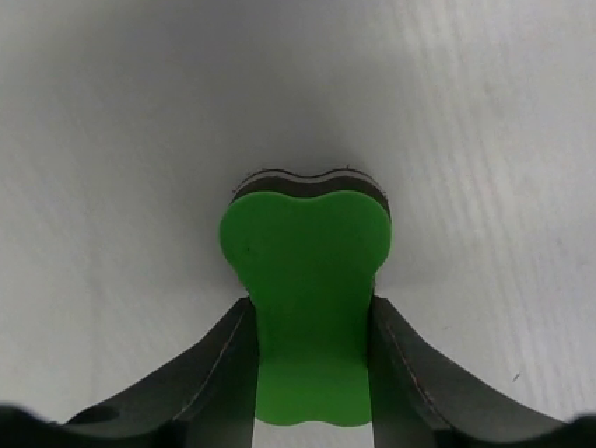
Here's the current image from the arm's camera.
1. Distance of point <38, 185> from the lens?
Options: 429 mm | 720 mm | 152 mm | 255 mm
152 mm
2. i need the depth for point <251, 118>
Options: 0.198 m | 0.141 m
0.141 m
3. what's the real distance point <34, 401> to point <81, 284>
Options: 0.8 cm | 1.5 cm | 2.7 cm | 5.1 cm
5.1 cm
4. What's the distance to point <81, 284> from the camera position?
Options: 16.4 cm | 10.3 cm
16.4 cm
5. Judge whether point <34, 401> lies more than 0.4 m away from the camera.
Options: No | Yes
No
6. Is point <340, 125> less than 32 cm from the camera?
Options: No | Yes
Yes
